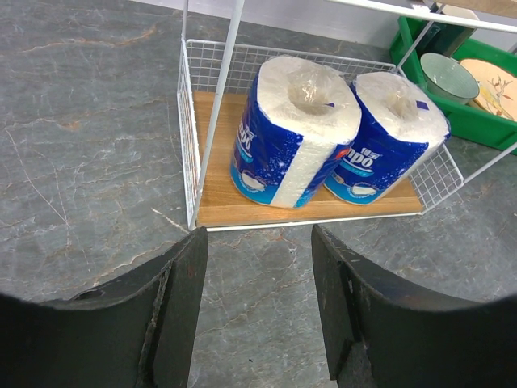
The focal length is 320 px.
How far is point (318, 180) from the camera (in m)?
0.305
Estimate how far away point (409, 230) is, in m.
0.401
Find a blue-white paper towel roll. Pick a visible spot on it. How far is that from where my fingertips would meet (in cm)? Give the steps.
Where the fingertips would meet: at (259, 234), depth ≈ 14.9 cm
Blue-white paper towel roll: at (300, 121), depth ≈ 26.0 cm
Ahead = object depth - fingertip depth = 26.0 - 14.9 = 11.1 cm
Right of the fingertips ≈ 3.2 cm
Down from the fingertips ≈ -7.9 cm
Distance = sqrt(ahead^2 + right^2 + down^2) = sqrt(11.1^2 + 3.2^2 + (-7.9)^2) = 14.0 cm
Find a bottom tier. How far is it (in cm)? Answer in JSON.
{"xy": [224, 208], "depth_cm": 33.0}
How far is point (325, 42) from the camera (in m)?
0.582
